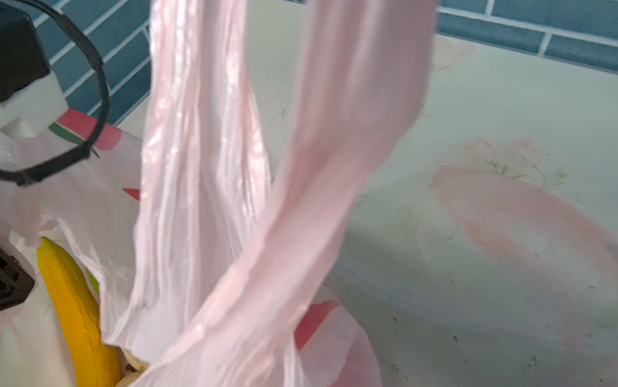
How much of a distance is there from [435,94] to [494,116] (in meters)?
0.06

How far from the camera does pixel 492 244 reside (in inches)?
13.37

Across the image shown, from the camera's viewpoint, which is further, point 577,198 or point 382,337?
point 577,198

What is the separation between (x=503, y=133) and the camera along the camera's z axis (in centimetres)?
40.5

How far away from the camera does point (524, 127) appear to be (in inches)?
15.95

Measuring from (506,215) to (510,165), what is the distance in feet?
0.17

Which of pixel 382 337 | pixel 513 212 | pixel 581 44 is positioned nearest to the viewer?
pixel 382 337

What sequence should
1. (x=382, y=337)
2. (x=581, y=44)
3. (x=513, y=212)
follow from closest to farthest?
(x=382, y=337) < (x=513, y=212) < (x=581, y=44)

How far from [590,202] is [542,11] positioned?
0.719ft

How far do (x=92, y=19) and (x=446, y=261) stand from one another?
49.5 centimetres

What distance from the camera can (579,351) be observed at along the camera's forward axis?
0.29m

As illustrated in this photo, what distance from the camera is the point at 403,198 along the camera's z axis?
14.74 inches

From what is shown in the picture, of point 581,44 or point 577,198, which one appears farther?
point 581,44

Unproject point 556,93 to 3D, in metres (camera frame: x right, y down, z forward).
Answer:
(0.236, -0.090, 0.425)

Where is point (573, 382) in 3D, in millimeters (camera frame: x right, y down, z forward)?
(173, 119, 280)

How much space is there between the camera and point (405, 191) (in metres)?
0.38

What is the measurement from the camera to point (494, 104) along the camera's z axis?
1.399 feet

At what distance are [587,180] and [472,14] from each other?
24.0cm

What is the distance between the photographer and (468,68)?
1.514 feet

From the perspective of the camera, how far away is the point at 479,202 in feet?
1.19

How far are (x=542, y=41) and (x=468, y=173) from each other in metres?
0.21

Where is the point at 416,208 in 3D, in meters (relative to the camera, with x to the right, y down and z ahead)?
(0.093, 0.015, 0.366)
